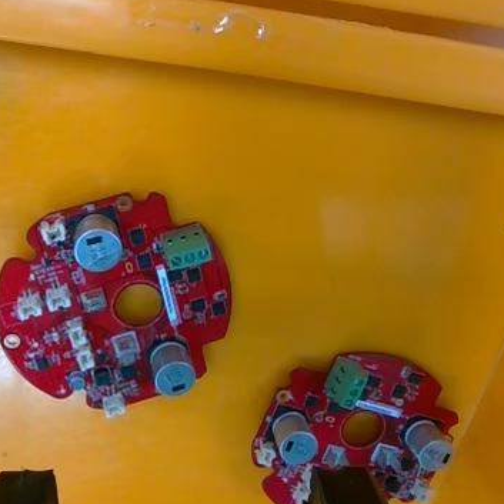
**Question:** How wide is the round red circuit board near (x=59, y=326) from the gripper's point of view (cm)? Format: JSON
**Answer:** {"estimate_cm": 9.0}

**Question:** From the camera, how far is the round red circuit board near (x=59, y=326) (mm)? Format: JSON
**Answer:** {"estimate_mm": 215}

